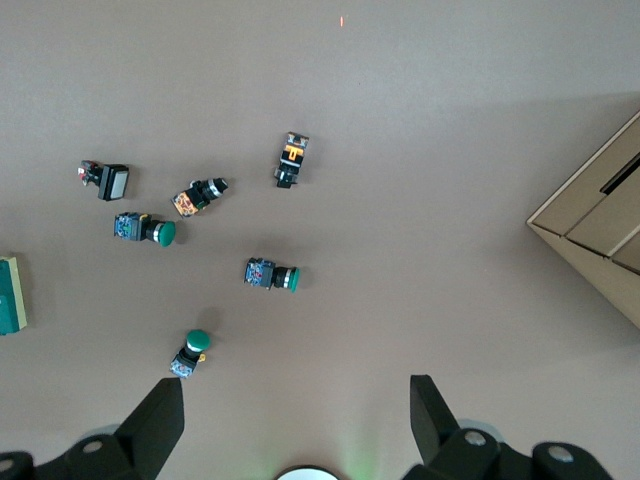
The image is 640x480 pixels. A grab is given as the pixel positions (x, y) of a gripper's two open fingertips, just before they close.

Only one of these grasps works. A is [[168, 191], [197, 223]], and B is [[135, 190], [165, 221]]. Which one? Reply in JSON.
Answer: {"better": "A", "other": "misses"}

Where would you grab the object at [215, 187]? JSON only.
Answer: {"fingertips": [[189, 176], [215, 208]]}

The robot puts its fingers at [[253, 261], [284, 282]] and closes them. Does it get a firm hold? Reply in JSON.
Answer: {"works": false, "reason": "too_narrow"}

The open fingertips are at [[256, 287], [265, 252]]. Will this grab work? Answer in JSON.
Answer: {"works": true}

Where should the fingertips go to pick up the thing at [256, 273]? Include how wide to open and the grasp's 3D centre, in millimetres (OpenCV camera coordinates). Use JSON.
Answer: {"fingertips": [[244, 270], [301, 278]], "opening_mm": 89, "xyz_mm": [-76, 50, 593]}

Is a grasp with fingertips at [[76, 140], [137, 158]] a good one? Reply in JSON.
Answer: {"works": false, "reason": "misses"}

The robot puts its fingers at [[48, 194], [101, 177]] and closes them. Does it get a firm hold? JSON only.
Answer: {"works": false, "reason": "finger_hits_object"}

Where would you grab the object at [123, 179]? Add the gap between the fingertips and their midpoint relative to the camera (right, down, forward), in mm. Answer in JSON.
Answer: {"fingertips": [[74, 172], [134, 187]], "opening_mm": 88, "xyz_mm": [-313, -88, 552]}

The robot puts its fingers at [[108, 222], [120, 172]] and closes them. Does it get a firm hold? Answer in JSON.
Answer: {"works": false, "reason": "misses"}

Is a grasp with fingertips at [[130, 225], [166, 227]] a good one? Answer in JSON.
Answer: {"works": false, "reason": "too_narrow"}

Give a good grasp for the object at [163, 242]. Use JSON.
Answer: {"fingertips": [[147, 243], [150, 207]]}

